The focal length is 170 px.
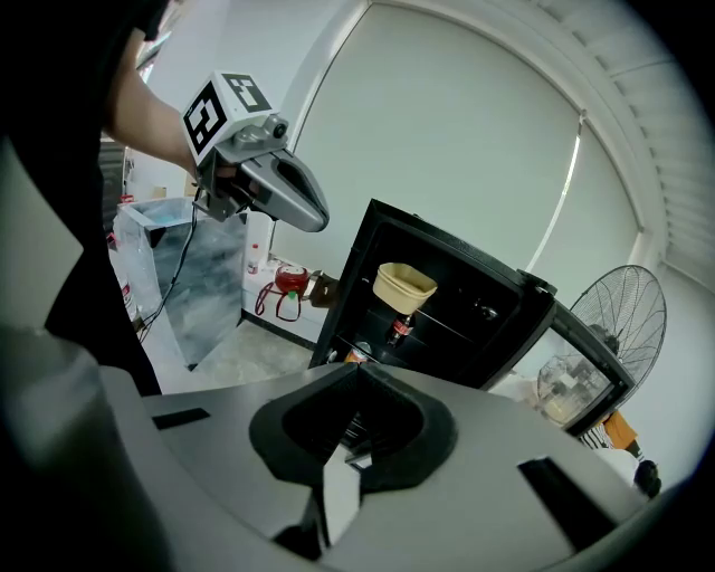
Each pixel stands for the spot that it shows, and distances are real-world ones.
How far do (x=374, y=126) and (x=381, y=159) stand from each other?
20.7cm

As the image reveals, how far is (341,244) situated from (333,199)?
284 millimetres

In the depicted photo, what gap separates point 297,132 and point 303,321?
1220 mm

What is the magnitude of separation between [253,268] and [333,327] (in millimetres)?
870

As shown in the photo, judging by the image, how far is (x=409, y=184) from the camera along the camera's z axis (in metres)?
0.88

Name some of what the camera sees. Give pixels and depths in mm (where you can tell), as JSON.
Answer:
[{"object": "container", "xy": [404, 285]}, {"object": "red bottle", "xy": [399, 332], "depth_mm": 514}]

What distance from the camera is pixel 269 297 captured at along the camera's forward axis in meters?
1.03

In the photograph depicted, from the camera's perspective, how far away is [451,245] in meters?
0.28

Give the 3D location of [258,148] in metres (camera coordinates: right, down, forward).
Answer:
(-0.105, -0.142, 0.135)

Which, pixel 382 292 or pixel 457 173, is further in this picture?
pixel 457 173

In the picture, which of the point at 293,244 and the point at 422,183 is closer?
the point at 422,183

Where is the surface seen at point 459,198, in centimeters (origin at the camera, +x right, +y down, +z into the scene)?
(59.9, -50.2, 85.6)

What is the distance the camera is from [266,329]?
118.5 centimetres

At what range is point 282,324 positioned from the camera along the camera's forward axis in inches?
43.94

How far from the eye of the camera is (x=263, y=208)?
0.515 ft

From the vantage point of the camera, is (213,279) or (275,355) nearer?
(213,279)

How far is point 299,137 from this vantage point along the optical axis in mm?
838

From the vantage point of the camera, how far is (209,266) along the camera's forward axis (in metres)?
0.68
